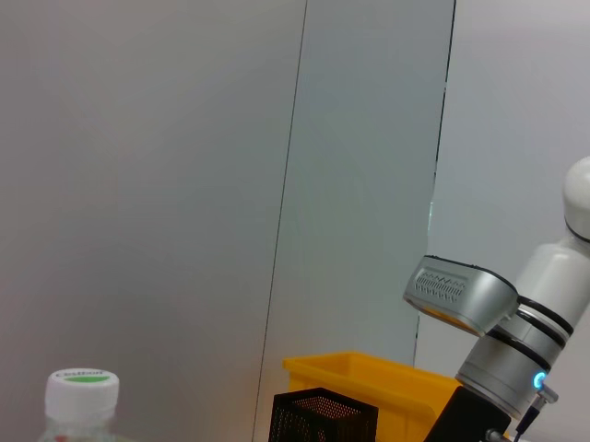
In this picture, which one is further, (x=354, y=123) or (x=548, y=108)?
(x=548, y=108)

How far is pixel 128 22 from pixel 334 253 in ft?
1.36

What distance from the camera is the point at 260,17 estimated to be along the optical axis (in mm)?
651

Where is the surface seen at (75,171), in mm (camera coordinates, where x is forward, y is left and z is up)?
(488, 184, 45)

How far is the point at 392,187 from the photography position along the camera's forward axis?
2.981ft

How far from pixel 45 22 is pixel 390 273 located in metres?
0.64

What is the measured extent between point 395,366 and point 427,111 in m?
0.49

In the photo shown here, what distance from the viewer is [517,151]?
0.94 m

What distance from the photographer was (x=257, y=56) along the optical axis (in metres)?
0.65

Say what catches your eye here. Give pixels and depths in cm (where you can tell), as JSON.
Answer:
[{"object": "pen holder", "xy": [323, 414]}, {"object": "bottle cap", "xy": [84, 387], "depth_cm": 25.3}, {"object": "trash can", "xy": [369, 372], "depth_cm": 71.0}]

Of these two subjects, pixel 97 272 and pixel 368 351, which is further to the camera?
pixel 368 351

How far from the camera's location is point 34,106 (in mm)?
458

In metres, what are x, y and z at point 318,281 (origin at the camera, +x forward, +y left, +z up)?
(0.769, -0.041, -0.080)

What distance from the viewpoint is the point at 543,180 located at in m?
0.91

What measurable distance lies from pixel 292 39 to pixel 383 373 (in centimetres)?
42.9

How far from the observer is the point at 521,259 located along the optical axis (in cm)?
91.8

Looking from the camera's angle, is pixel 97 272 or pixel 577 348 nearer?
pixel 97 272

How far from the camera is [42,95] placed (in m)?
0.46
